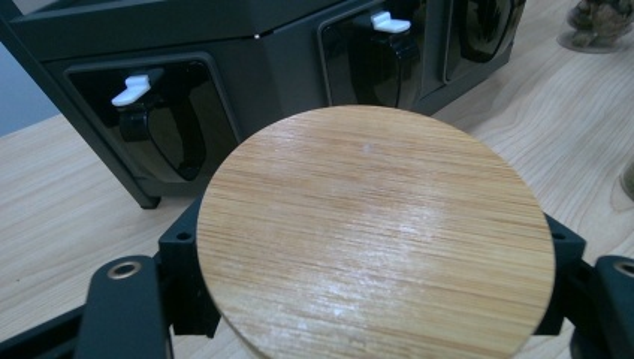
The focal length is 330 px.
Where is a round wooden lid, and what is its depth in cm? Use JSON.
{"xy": [377, 258], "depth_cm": 6.2}
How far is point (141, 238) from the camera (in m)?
0.250
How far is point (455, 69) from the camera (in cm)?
28.8
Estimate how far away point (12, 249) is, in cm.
25.6
